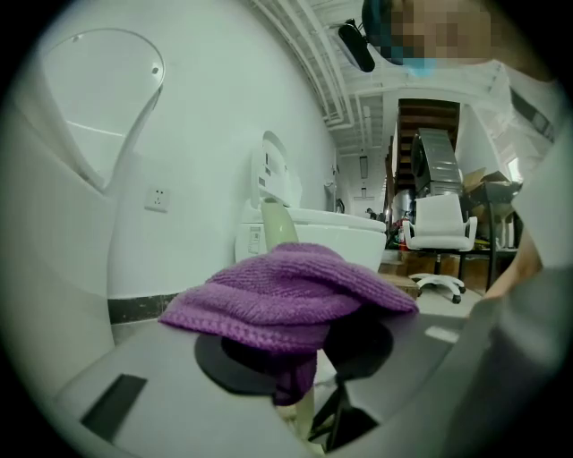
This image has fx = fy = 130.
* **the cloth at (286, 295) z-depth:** 3 inches
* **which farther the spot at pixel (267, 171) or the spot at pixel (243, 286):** the spot at pixel (267, 171)
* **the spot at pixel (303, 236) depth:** 17 inches
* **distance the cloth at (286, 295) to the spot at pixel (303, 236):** 14 inches
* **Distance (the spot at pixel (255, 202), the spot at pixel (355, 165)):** 157 inches
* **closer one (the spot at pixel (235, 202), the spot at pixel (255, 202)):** the spot at pixel (255, 202)
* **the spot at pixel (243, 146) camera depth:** 27 inches
